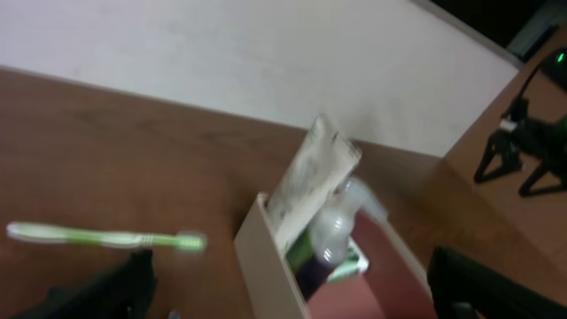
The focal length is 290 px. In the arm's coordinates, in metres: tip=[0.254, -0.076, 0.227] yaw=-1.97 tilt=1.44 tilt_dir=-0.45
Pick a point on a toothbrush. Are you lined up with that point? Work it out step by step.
Toothbrush: at (27, 231)
Spot straight below the gripper: below the picture
Offset right in the picture ≈ -0.176 m
Offset up in the picture ≈ 0.133 m
Picture right, in the arm's axes = (cos(yaw), sin(yaw)) = (cos(-1.97), sin(-1.97)) = (-0.389, -0.921)
Picture up, in the arm's axes = (-sin(yaw), cos(yaw)) = (0.921, -0.389)
Move = offset right · picture right + offset up · picture up = -0.176 · (-0.389, -0.921) + 0.133 · (0.921, -0.389) = (0.191, 0.110) m
New position = tip + move = (0.254, -0.076) + (0.191, 0.110) = (0.445, 0.034) m
Distance to move = √(0.191² + 0.110²) = 0.220 m
Lined up (within 0.02 m)? 0.220 ≥ 0.02, so no
